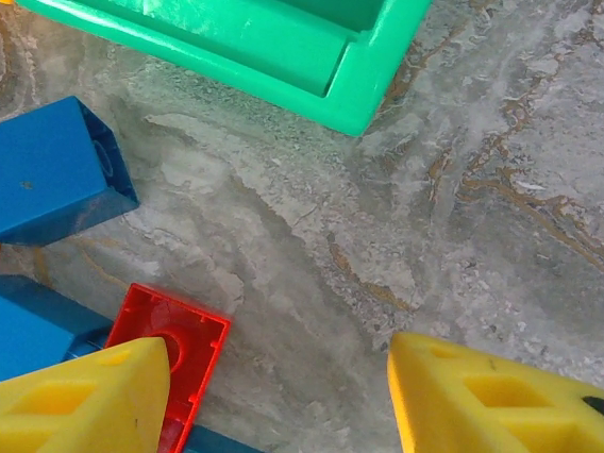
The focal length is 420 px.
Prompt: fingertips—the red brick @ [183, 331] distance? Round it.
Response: 4 cm.

